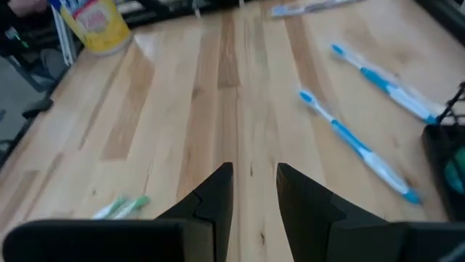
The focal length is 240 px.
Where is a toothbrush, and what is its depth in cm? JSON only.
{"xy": [373, 161], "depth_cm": 24.9}
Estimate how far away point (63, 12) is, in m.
0.470
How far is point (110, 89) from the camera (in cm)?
45.8
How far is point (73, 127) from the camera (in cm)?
41.0
